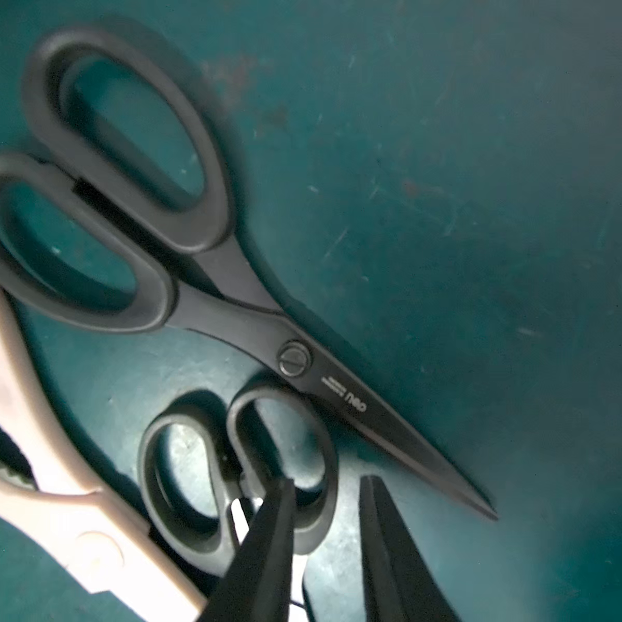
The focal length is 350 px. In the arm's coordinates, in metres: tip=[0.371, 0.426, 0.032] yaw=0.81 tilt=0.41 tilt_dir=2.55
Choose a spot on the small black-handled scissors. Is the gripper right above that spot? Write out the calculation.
Small black-handled scissors: at (239, 471)
Going straight down, the gripper lands at: (317, 478)
Error right in the image: about -0.025 m
Error up in the image: about -0.001 m
Image right, in the arm's axes = (cos(yaw), sin(yaw)) = (cos(0.81), sin(0.81)) = (0.689, 0.724)
Image up, in the arm's axes = (-sin(yaw), cos(yaw)) = (-0.724, 0.689)
Move = error right * image right + error up * image up = -0.025 * (0.689, 0.724) + (-0.001) * (-0.724, 0.689) = (-0.017, -0.019) m
New position = tip + move = (0.371, 0.426) + (-0.017, -0.019) = (0.354, 0.407) m
Length of the move = sqrt((-0.017)^2 + (-0.019)^2) = 0.025 m
Lined up (within 0.02 m)? 0.025 >= 0.02, so no
